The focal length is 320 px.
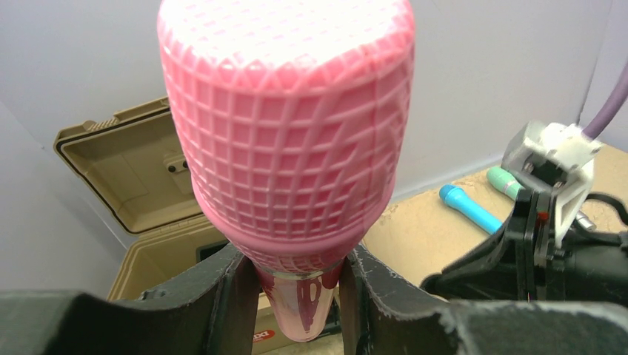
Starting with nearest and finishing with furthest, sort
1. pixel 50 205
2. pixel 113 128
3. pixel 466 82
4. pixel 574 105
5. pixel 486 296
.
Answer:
pixel 486 296
pixel 113 128
pixel 50 205
pixel 466 82
pixel 574 105

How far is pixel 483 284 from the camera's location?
25.7 cm

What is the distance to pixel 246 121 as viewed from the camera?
5.2 cm

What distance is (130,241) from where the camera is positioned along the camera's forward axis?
0.681m

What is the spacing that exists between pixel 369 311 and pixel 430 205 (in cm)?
73.6

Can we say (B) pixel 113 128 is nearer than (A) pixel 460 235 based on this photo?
Yes

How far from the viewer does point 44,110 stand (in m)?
0.519

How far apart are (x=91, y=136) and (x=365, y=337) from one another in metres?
0.587

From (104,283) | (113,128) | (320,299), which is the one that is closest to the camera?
(320,299)

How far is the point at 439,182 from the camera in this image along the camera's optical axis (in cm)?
81.6

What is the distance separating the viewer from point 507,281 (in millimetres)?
235

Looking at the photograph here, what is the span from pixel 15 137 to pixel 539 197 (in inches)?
28.39

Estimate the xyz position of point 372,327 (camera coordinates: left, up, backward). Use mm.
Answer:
(-11, -29, -63)

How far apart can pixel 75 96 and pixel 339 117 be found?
0.630m

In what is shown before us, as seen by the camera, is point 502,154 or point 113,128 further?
point 502,154

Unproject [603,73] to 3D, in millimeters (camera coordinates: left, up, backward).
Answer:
(-679, 255, -750)

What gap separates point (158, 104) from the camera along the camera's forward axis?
50.2cm

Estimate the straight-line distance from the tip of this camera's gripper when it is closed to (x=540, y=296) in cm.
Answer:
18.6

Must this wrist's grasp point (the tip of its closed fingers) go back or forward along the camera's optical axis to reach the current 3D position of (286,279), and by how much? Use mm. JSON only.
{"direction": "back", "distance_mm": 46}

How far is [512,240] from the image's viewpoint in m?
0.220

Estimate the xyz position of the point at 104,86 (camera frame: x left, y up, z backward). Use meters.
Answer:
(0.353, 0.154, -0.520)

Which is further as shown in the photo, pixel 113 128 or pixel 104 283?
pixel 104 283

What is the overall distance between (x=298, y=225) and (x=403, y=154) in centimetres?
72.1

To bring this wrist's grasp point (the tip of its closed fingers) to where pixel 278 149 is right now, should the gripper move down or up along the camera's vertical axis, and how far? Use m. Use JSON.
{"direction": "up", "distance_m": 0.030}

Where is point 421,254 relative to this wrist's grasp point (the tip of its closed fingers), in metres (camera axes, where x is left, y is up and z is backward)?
(-0.220, -0.128, -0.506)

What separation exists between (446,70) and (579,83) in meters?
0.397

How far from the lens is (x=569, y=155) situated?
0.622 feet
